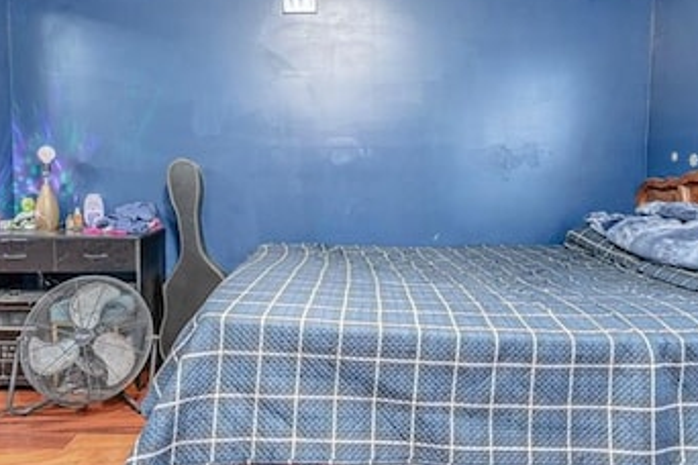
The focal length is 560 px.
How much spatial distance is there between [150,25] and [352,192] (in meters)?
1.57

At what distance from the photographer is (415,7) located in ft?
10.9

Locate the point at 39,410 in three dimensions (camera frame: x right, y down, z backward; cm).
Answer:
(-143, 82, -260)

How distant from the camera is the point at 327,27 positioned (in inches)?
130

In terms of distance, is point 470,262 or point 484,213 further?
point 484,213

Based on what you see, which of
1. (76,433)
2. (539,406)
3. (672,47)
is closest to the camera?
(539,406)

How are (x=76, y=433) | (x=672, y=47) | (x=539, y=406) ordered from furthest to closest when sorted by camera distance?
(x=672, y=47) > (x=76, y=433) > (x=539, y=406)

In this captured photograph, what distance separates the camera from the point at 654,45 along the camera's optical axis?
3362 millimetres

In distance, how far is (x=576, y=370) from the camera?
4.98ft

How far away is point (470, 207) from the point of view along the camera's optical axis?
3477 mm

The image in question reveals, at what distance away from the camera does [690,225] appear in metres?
2.28

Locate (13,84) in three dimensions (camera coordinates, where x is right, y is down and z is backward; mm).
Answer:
(-2007, -888, -3263)

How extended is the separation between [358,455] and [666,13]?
3134mm

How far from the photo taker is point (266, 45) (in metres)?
3.32

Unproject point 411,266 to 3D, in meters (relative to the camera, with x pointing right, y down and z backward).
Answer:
(0.28, 0.15, -2.59)

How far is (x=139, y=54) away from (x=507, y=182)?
2.36 m

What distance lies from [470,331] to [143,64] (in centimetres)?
267

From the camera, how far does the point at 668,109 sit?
3.23 metres

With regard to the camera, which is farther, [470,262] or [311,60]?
[311,60]

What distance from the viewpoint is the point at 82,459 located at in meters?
2.18

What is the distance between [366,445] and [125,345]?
54.0 inches

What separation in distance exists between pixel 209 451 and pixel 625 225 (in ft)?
6.88
